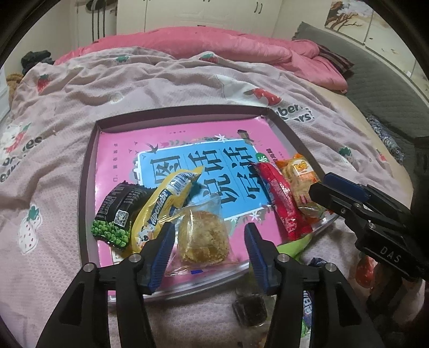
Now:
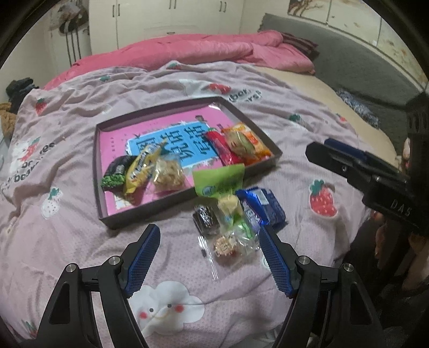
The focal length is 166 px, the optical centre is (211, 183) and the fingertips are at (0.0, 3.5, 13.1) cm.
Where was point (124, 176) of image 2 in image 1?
[129, 233]
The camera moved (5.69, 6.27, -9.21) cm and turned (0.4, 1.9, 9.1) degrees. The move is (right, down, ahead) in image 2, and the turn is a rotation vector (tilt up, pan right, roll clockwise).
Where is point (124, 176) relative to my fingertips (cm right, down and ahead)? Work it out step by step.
Match in image 1: (129, 233)
Lens distortion: too large to triangulate
Estimated depth: about 21.3 cm
Right of the camera: about -12.3 cm
Down from the camera: about -0.9 cm
From the fingertips = (right, down, depth) - fingertips = (-12.3, -0.9, 21.3) - (0.0, 3.5, 13.1) = (-12.3, -4.4, 8.2) cm
Would the fingertips close on that exact spot? no
